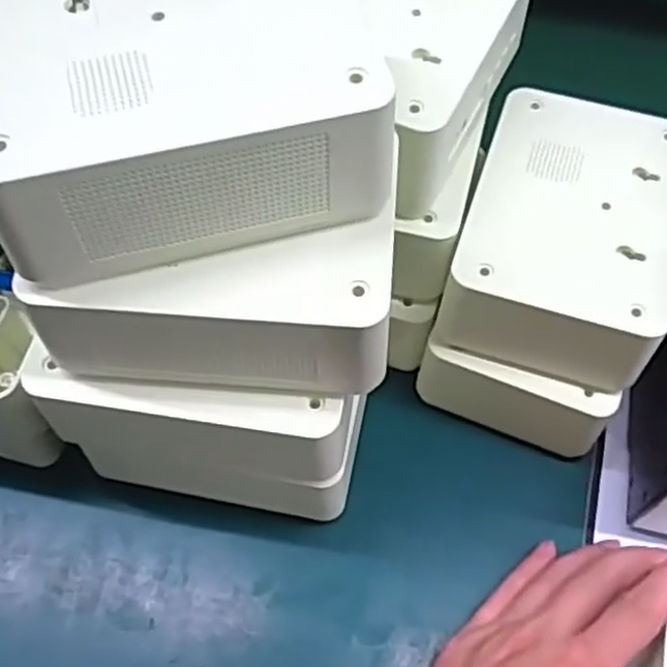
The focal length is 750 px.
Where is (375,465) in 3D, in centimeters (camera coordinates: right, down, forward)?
(2.4, 7.5, 42.0)

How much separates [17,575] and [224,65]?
0.279m

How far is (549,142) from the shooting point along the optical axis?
0.392 m

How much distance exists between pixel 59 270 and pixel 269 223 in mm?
76

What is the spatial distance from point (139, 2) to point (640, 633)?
0.319 metres

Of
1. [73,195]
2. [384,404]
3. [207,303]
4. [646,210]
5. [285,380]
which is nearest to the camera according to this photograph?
[73,195]

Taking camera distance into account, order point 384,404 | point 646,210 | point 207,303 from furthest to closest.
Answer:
point 384,404
point 646,210
point 207,303

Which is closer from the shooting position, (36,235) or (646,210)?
(36,235)

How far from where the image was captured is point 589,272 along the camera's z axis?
0.353 m

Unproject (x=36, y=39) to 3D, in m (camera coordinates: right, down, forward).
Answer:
(-0.100, -0.099, 0.259)

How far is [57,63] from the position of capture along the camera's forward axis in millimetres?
253

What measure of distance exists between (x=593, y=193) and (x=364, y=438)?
0.582 ft

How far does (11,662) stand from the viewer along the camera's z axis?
363mm

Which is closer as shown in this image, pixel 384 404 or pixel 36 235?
pixel 36 235

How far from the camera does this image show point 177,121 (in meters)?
0.242

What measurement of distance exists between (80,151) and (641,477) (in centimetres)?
32.5

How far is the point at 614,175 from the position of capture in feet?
1.251

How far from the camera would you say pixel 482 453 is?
1.407 ft

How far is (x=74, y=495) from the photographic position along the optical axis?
404mm

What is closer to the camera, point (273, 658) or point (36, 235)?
point (36, 235)

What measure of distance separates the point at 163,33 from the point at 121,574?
264 millimetres

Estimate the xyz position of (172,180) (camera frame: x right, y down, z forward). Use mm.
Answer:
(-53, -50, 249)

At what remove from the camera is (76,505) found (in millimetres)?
401
